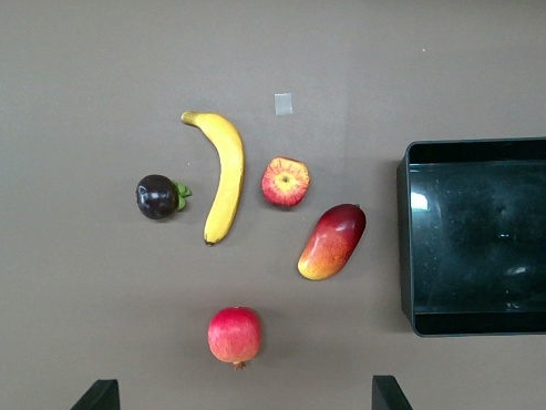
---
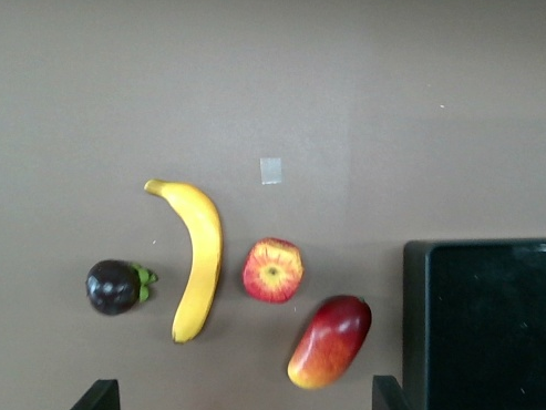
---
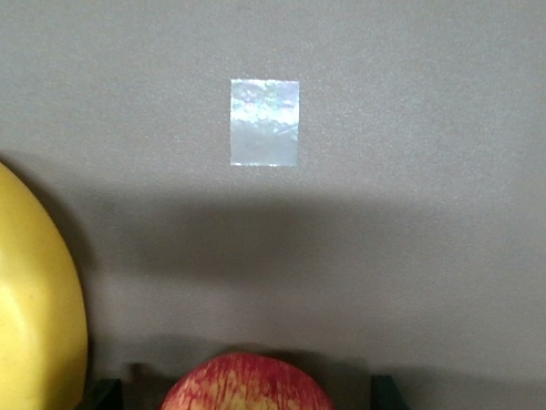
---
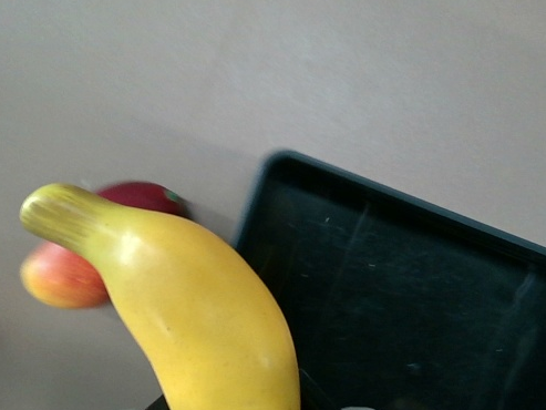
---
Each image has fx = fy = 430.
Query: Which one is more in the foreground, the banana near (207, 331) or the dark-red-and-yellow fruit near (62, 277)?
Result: the banana
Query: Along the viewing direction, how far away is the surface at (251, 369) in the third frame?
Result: 13.3 centimetres
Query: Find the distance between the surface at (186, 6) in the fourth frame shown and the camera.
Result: 31.0 centimetres
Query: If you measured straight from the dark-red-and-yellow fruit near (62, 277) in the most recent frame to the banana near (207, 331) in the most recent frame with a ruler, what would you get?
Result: 21.0 centimetres
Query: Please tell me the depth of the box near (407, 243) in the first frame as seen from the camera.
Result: 56.0 centimetres
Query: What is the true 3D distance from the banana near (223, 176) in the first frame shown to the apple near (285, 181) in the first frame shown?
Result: 8.9 centimetres
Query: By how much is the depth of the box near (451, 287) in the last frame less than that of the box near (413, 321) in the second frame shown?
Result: 14.5 centimetres
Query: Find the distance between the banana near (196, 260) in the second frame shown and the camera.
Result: 47.3 centimetres
